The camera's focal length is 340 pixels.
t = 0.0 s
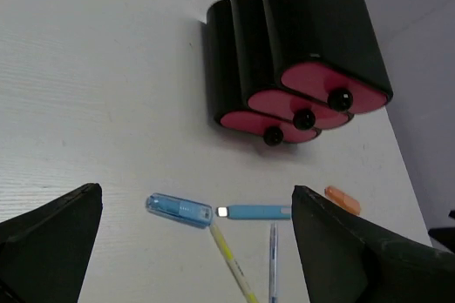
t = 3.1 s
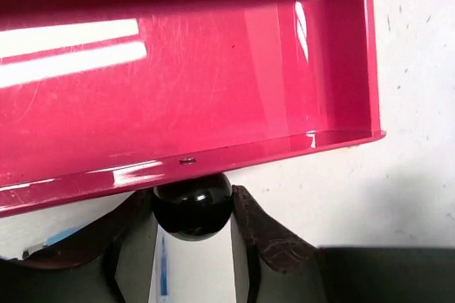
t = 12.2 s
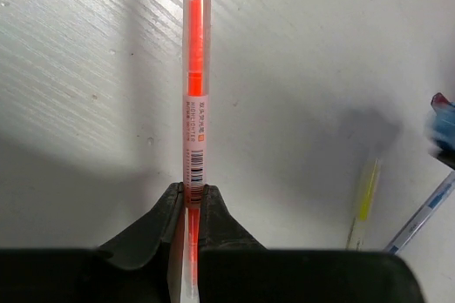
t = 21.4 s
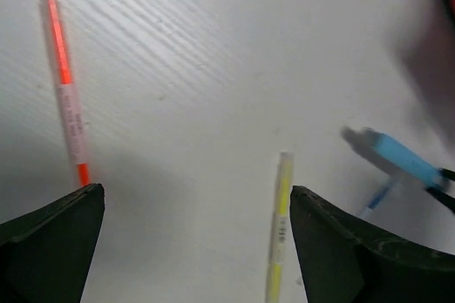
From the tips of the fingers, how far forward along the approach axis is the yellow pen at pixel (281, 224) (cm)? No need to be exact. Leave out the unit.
6
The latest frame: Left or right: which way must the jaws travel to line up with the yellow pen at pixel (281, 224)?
right
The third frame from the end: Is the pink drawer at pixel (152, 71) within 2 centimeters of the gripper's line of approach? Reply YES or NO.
NO
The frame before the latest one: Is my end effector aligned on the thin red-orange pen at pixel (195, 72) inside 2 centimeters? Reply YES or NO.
NO
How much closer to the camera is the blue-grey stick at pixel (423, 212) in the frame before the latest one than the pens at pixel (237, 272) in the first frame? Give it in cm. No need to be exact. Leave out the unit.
11
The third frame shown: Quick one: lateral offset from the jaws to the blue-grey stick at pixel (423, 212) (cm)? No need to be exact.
20 to the right
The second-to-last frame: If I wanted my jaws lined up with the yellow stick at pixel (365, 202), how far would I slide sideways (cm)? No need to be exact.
13 to the right
